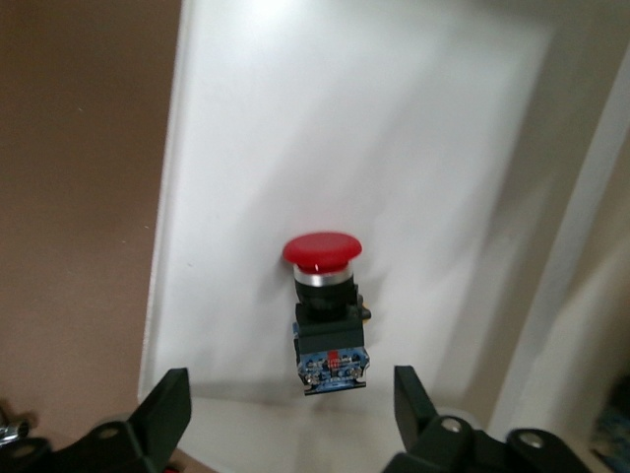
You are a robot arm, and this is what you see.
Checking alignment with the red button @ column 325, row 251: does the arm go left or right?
right
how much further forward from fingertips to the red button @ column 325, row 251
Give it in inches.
1.4 in
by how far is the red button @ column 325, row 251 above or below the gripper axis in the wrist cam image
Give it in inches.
1.9 in up
